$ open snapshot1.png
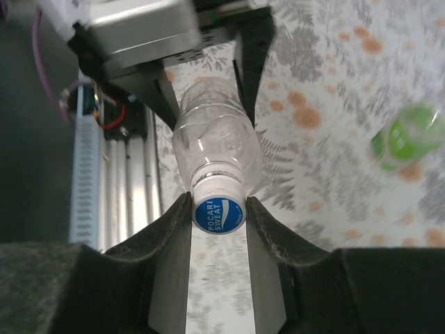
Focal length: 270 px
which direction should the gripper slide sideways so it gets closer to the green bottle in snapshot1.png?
right
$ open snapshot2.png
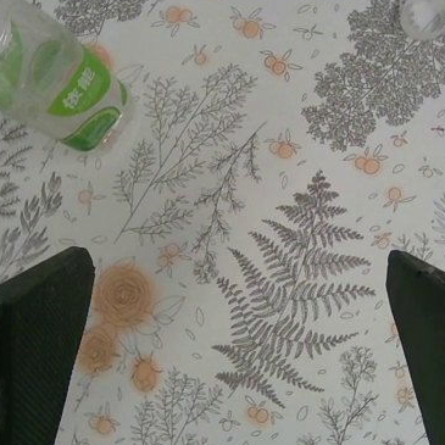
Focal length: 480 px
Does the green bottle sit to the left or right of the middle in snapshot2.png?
left
